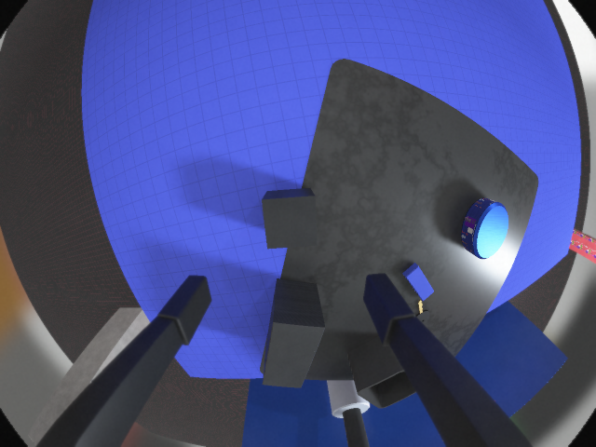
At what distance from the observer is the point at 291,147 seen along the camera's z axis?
213 millimetres

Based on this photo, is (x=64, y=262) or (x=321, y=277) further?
(x=64, y=262)

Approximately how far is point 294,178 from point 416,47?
228 mm

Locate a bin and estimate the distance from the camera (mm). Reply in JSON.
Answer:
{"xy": [375, 370], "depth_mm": 250}

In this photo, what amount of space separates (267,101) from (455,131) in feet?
0.76

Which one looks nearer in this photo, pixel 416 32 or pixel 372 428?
pixel 416 32

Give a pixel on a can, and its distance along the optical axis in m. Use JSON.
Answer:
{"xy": [484, 227], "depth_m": 0.213}

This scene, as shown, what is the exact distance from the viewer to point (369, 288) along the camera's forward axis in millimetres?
86

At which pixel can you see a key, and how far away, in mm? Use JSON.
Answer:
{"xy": [422, 314], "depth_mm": 289}

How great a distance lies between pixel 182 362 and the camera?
31.5 centimetres

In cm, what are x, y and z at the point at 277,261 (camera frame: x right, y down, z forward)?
(-2.3, 4.4, 25.2)

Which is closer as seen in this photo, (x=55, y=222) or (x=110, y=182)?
(x=110, y=182)

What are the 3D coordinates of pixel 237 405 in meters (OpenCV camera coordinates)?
(-0.640, 1.911, 1.662)

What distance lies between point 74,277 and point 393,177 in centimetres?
235.1

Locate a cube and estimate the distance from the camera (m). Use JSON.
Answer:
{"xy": [290, 218], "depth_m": 0.188}

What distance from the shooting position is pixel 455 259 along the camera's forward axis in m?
0.27

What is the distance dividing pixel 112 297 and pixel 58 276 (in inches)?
35.38

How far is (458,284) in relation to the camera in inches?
11.04

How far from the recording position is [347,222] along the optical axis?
0.787 ft

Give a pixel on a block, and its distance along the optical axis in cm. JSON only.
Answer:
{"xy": [418, 281], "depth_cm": 25.8}

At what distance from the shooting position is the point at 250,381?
0.64m

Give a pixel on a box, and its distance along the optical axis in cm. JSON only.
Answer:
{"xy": [292, 333], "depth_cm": 18.9}

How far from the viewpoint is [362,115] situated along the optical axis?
204 mm
